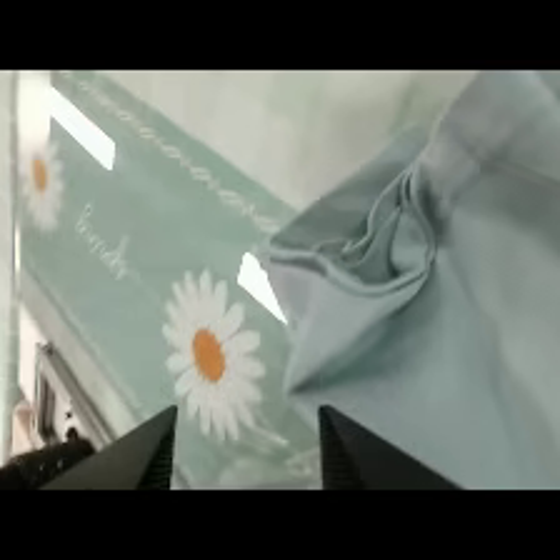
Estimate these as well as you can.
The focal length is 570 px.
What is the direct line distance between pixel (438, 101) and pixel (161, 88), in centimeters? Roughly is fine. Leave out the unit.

22

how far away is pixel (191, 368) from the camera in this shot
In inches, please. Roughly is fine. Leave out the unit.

17

